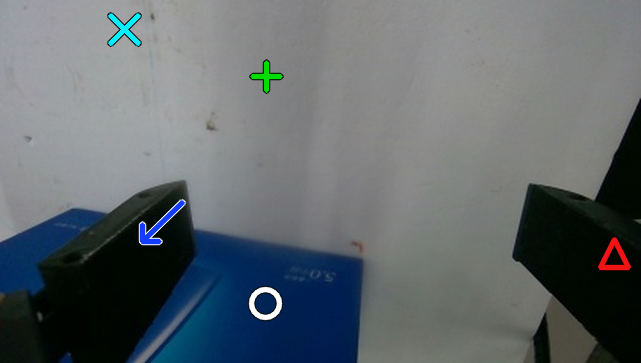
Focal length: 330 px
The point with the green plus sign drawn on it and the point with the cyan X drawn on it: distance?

Roughly 3.9 in.

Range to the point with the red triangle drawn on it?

Roughly 2.5 in.

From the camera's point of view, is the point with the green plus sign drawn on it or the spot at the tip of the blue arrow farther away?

The point with the green plus sign drawn on it.

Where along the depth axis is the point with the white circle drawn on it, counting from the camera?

Roughly 7.8 in.

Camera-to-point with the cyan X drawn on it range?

Roughly 8.3 in.

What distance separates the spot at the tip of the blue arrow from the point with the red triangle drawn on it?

Roughly 3.8 in.

